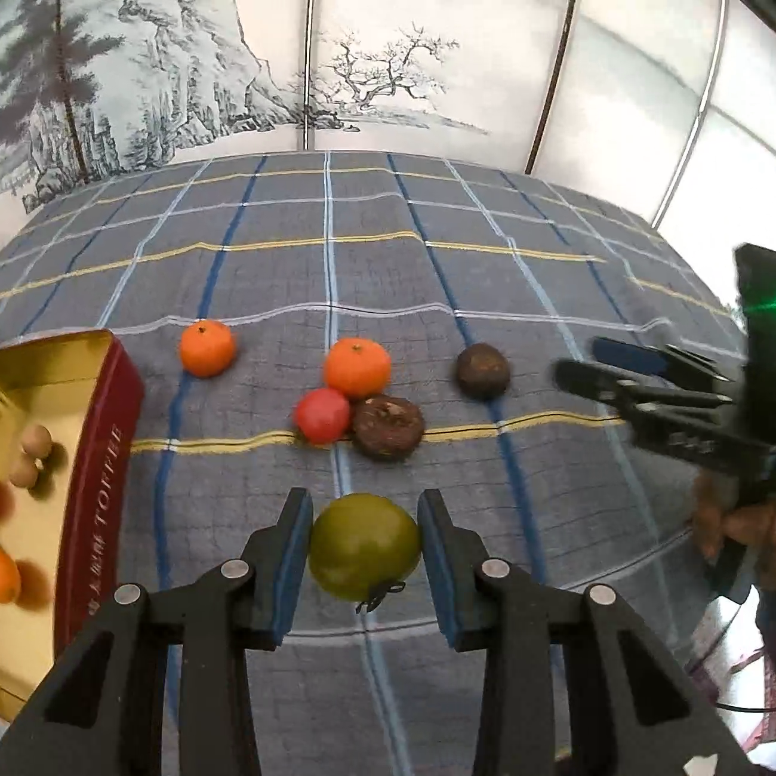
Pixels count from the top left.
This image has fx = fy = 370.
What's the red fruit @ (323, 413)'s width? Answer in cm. 3.0 cm
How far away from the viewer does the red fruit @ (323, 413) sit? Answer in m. 0.192 m
